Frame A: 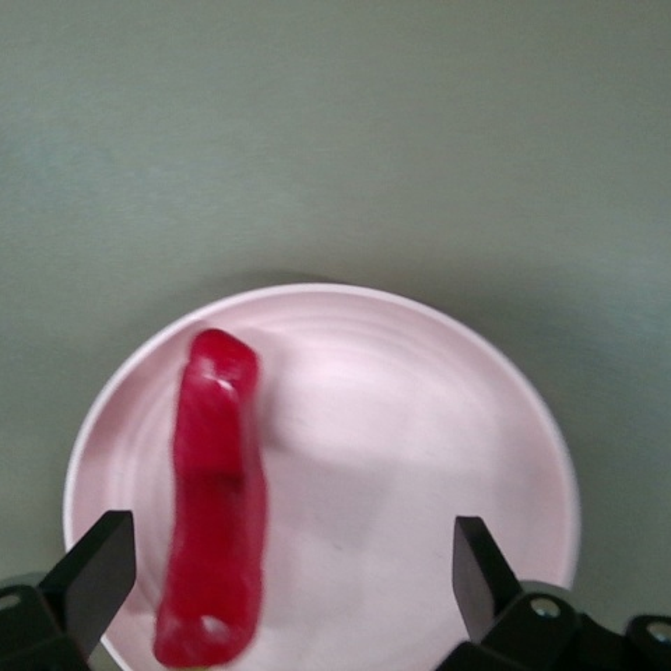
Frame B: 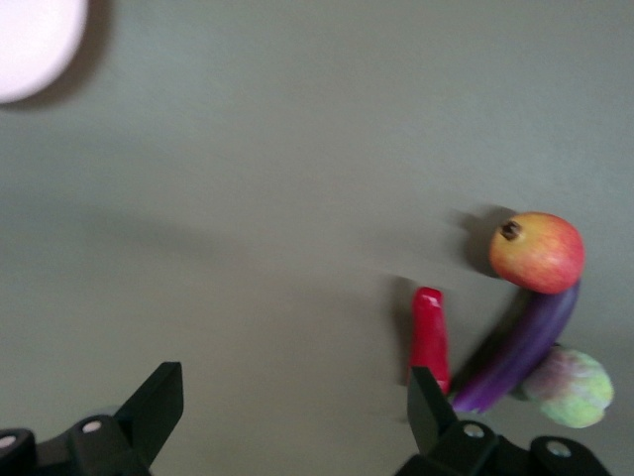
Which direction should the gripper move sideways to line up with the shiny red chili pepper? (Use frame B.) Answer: right
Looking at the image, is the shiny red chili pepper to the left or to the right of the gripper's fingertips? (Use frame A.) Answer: left
